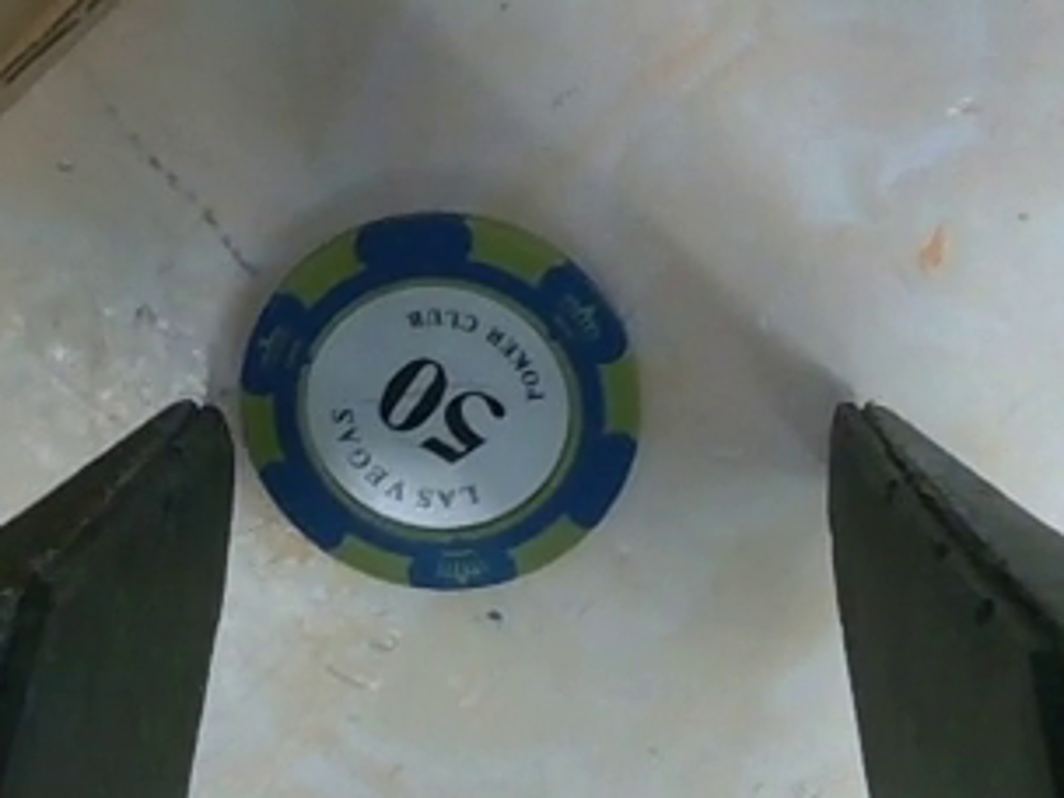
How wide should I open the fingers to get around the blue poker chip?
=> 40 mm
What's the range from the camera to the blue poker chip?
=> 151 mm
